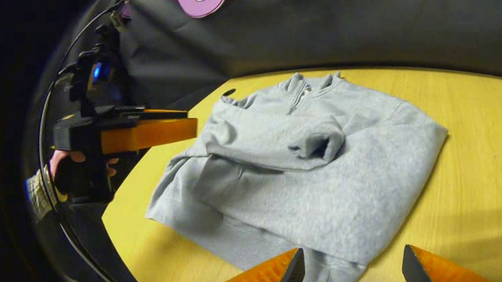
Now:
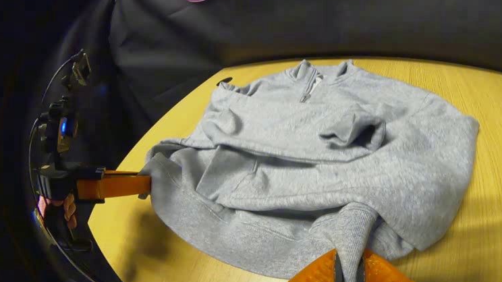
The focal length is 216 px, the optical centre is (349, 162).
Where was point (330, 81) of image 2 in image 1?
[314, 94]
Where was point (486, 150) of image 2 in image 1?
[451, 158]
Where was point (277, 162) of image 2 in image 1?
[257, 169]
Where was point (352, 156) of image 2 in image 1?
[311, 166]
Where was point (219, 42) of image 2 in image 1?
[222, 56]
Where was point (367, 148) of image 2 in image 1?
[323, 159]
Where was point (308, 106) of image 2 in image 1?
[291, 119]
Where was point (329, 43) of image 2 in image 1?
[321, 54]
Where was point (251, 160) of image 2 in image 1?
[237, 166]
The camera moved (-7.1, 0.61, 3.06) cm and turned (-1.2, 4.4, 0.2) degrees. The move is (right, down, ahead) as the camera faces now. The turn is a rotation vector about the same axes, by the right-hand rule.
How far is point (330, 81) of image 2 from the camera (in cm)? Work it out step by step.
Same point in image 1: (314, 94)
Lens distortion: too large to triangulate
Estimated depth ≈ 41.8 cm
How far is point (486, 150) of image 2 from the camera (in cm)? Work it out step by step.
Same point in image 1: (451, 158)
Lens distortion: too large to triangulate
Estimated depth ≈ 26.6 cm
